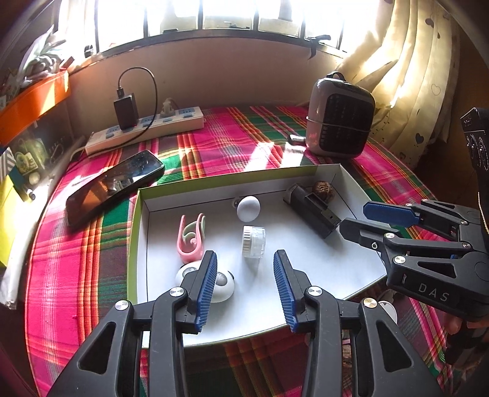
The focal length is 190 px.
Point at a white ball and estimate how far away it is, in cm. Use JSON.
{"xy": [248, 207], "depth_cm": 17.8}
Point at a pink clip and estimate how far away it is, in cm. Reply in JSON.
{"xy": [191, 242], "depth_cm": 15.4}
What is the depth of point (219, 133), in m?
0.328
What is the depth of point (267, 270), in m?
0.158
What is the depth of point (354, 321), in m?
0.060
